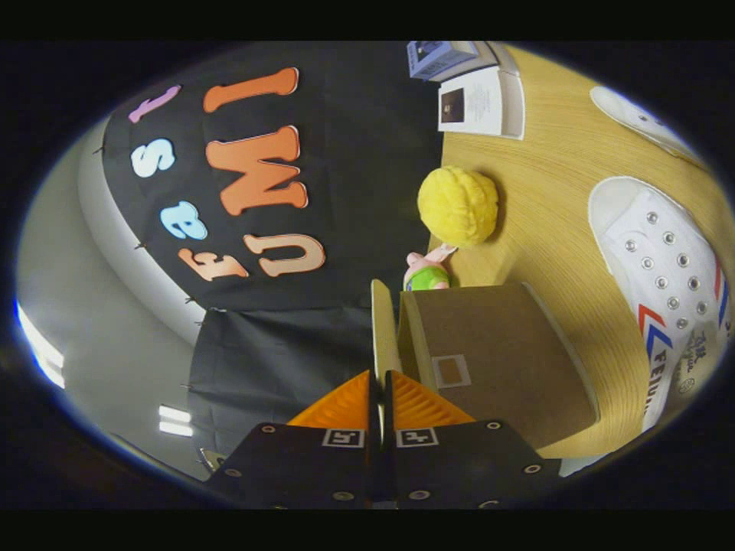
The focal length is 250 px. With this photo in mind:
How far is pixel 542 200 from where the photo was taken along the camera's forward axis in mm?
229

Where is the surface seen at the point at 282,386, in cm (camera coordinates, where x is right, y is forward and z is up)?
(-39.3, 99.4, -57.1)

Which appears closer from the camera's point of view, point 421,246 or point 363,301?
point 421,246

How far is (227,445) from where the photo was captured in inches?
28.05

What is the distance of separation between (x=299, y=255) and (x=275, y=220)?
0.199 m

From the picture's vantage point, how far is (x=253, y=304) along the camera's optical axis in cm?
120.0

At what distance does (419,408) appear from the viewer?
0.093 m

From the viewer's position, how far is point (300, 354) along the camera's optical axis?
1.119 metres

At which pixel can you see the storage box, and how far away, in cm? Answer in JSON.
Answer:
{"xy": [497, 360], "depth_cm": 17.5}

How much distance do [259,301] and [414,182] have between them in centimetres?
95.6

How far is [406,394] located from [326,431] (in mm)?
50

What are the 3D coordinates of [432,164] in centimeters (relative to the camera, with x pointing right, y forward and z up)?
(18.8, 65.6, 37.7)

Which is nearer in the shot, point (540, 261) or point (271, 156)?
point (540, 261)

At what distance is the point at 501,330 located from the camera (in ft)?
0.663

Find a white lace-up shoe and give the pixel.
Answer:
(664, 283)

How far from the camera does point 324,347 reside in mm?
1163

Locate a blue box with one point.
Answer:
[436, 57]

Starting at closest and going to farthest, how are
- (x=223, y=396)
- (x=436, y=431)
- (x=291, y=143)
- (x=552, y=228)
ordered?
(x=436, y=431)
(x=552, y=228)
(x=291, y=143)
(x=223, y=396)

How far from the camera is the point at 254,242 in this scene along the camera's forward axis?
0.870 meters

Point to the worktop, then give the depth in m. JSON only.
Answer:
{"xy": [549, 191], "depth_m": 0.214}

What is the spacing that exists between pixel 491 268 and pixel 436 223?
0.123 metres
